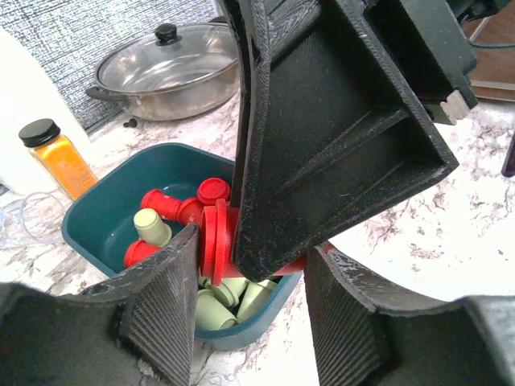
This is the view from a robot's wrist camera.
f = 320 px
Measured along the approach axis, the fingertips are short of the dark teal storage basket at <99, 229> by 11.6 centimeters.
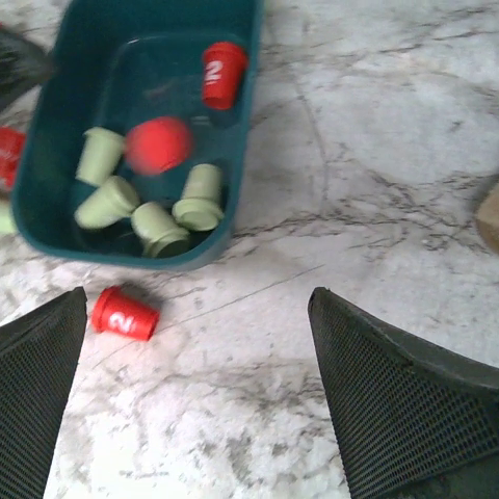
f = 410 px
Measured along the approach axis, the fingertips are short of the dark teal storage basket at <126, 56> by 30.2 centimeters.
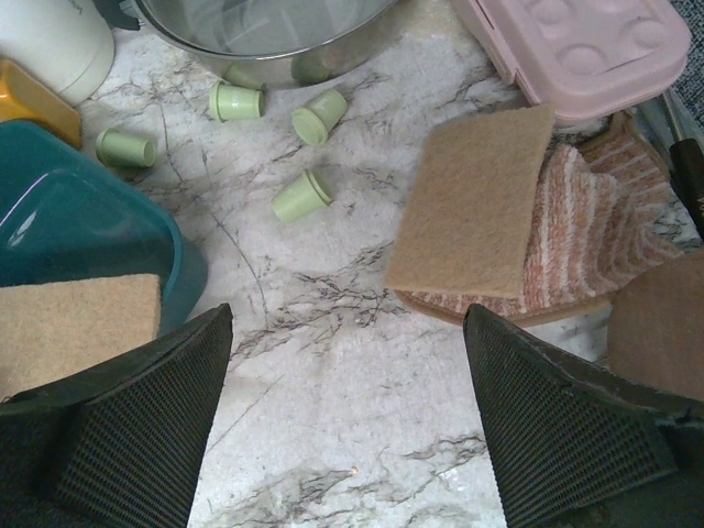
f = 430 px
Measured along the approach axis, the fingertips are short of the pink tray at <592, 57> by 22.0 centimeters.
